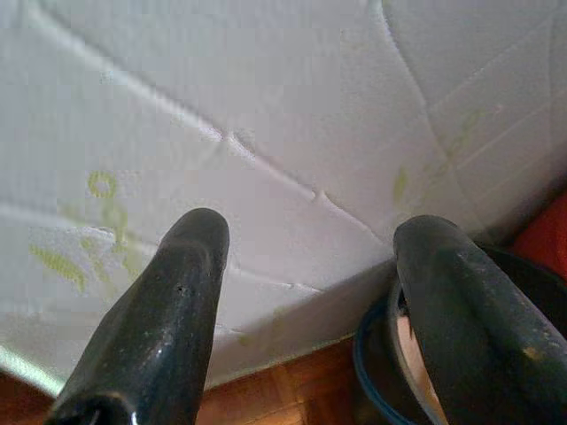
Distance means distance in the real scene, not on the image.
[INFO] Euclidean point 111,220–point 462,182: 33.4 cm
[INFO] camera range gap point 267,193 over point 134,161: 6.6 cm
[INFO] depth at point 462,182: 38.0 cm
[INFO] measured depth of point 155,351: 5.6 cm
